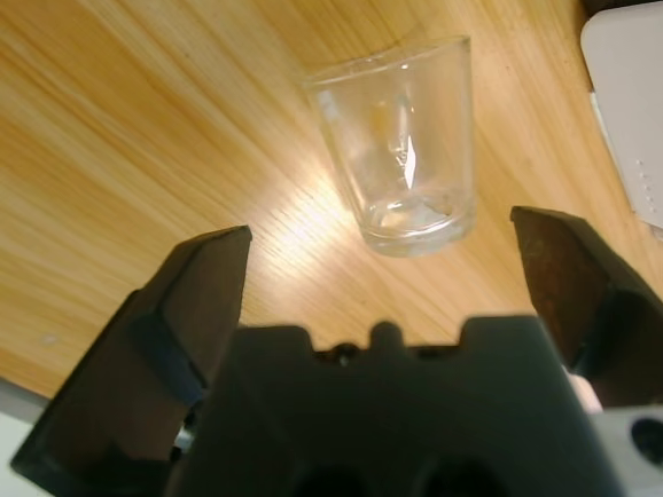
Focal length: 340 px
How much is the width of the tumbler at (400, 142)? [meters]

0.087

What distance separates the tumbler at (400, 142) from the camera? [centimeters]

20.1

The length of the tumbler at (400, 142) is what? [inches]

5.0

